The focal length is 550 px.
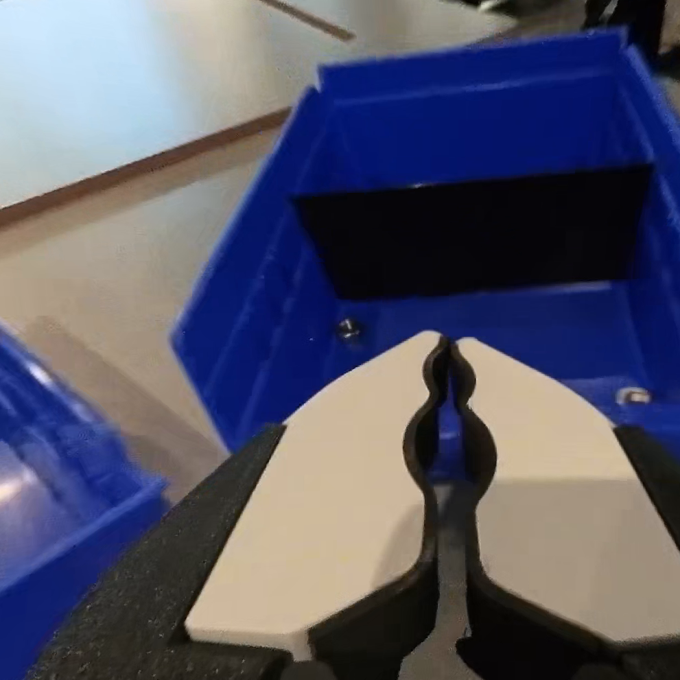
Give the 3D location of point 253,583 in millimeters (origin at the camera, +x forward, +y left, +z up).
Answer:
(70, 10, -30)

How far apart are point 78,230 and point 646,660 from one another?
0.579m

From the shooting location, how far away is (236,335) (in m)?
0.255

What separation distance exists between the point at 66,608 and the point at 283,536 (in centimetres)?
12.6

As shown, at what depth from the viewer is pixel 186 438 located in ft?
1.086

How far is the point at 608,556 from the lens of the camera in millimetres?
64

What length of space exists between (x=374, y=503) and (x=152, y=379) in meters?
0.321

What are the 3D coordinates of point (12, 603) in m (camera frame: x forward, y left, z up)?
(0.156, 0.081, -0.068)

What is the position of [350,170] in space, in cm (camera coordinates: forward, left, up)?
(44.6, -1.4, 12.8)

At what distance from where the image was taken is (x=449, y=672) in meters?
0.199

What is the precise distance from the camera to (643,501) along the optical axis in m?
0.071

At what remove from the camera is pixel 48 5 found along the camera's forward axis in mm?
1349

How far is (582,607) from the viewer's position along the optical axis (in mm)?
59

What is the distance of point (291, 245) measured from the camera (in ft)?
1.067

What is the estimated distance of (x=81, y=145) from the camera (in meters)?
0.682
